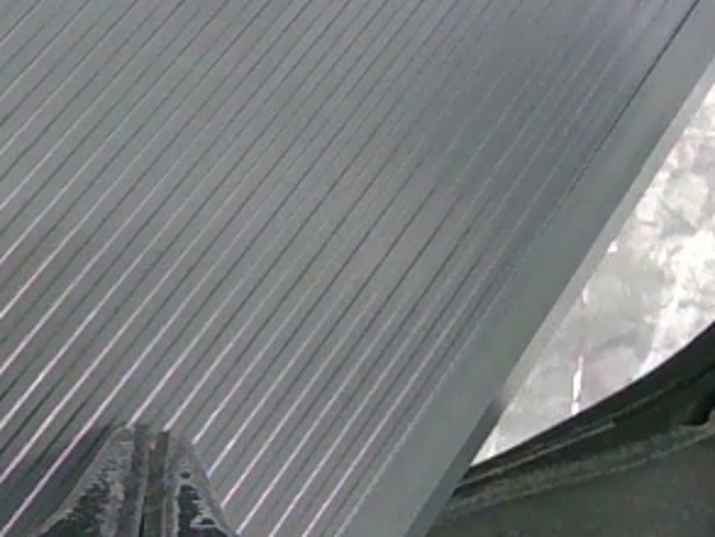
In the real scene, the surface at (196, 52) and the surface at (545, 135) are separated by 2.7 inches, point to point.
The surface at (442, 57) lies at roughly 7.2 inches from the camera.
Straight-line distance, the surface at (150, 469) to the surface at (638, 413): 4.1 inches.
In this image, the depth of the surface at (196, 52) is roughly 6.1 inches.
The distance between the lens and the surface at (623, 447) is 7.4 inches.
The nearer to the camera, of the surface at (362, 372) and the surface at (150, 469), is the surface at (150, 469).
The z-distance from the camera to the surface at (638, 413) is 7.7 inches.
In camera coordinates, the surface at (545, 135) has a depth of 7.6 inches.
